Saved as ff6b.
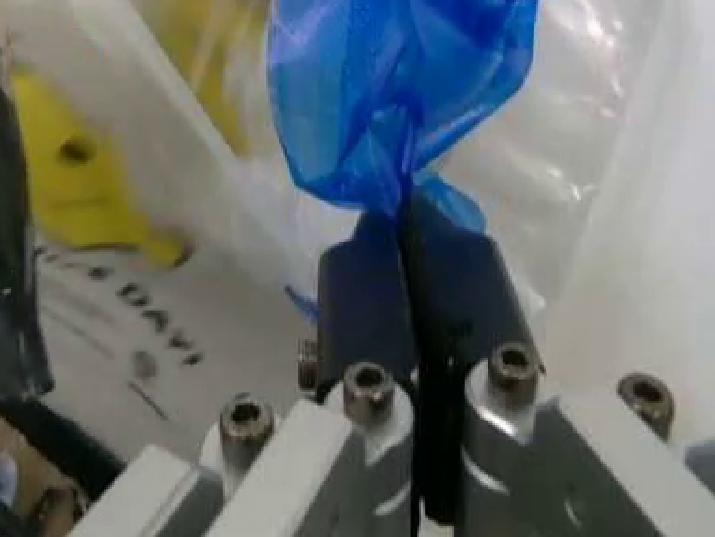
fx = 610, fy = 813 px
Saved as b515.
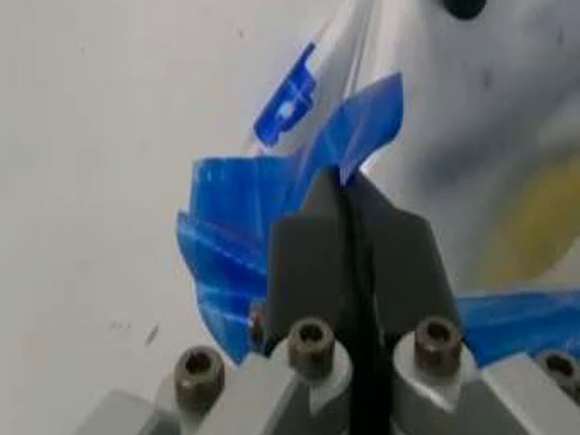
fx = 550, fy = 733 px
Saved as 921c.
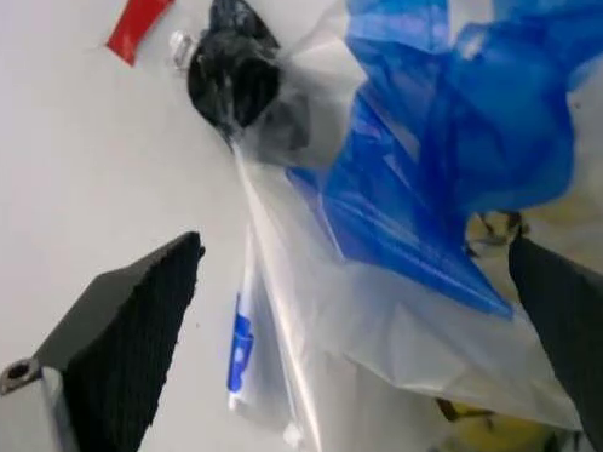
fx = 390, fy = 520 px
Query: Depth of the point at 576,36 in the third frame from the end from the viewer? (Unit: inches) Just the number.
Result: 11.3
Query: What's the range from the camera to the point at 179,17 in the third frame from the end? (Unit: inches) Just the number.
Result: 12.3
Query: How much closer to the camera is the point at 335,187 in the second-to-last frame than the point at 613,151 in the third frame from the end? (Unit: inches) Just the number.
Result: 7.3
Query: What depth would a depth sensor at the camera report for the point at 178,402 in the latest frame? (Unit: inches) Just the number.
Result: 11.7
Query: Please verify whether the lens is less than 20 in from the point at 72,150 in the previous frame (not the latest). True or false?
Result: true
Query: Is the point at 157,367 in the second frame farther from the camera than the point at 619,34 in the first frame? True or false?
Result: true
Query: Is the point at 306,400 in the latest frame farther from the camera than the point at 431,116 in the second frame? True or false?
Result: false
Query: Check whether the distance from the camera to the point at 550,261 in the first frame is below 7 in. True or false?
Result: false
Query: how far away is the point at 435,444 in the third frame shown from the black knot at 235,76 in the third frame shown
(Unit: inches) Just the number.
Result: 8.4
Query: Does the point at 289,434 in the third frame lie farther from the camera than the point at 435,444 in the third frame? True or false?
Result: true
